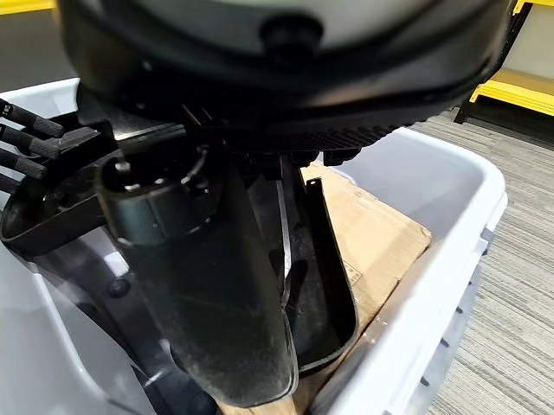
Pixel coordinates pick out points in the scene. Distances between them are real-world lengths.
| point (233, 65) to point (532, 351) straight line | 83.4 cm |
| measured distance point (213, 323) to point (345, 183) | 27.1 cm |
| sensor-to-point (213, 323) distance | 7.2 cm |
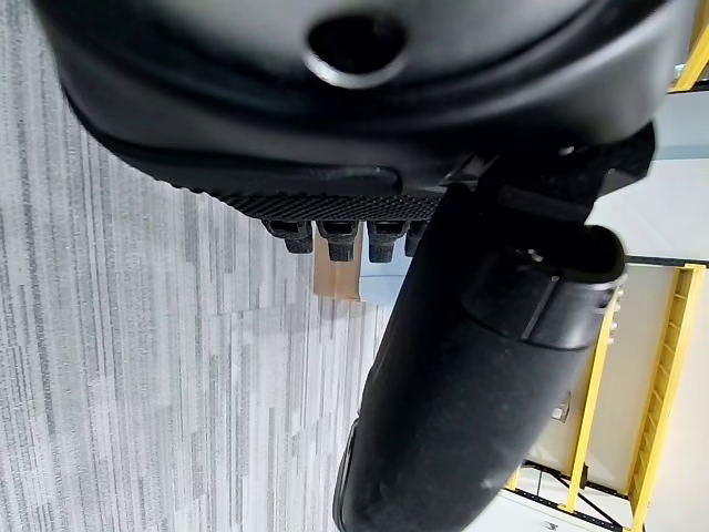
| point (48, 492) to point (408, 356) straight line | 78.1 cm |
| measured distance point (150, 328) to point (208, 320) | 12.4 cm |
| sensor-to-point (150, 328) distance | 64.7 cm |
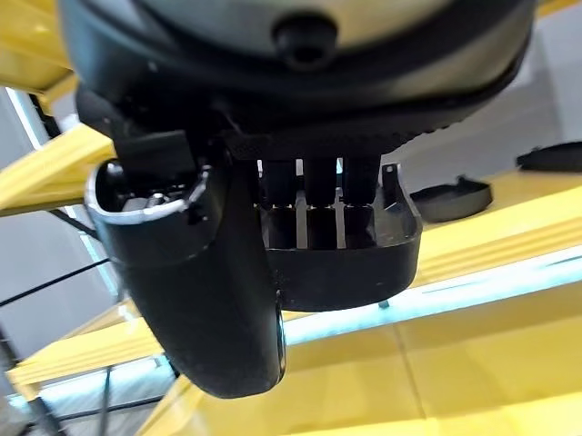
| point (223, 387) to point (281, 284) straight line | 4.2 cm |
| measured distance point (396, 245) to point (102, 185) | 10.0 cm |
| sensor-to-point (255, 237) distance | 7.7 cm |
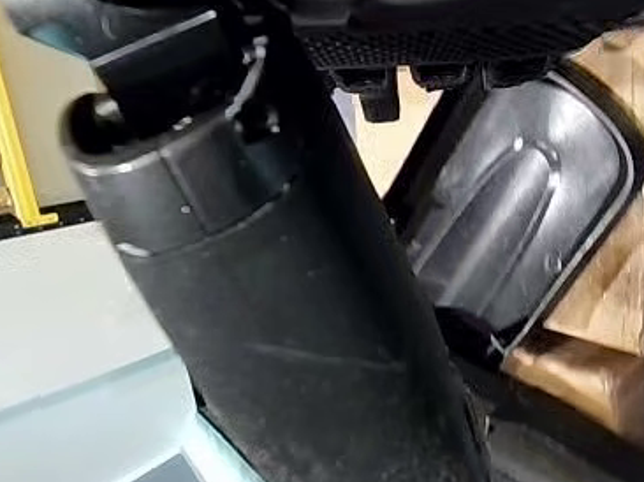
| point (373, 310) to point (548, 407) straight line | 32.8 cm |
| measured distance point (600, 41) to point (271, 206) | 29.3 cm |
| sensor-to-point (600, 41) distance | 28.0 cm |
